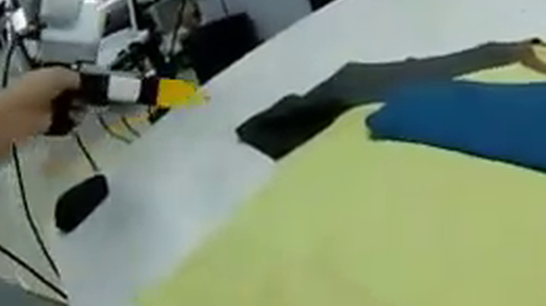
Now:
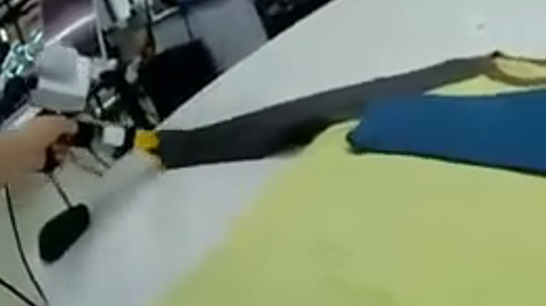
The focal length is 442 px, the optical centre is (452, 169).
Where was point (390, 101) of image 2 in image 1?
[417, 85]
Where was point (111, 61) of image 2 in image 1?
[142, 32]
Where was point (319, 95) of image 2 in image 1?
[349, 74]
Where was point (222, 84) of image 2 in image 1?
[255, 58]
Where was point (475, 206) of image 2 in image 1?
[495, 207]
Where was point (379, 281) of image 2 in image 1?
[382, 282]
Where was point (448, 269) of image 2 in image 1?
[457, 275]
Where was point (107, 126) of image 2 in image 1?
moved
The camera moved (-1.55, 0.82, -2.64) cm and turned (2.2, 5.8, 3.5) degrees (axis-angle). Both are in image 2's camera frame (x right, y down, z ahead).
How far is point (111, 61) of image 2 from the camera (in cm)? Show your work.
In image 1: (142, 32)
Lens distortion: too large to triangulate
Depth ≈ 56.9 cm
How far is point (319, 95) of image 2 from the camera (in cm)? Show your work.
In image 1: (349, 74)
Lens distortion: too large to triangulate
Depth ≈ 51.6 cm
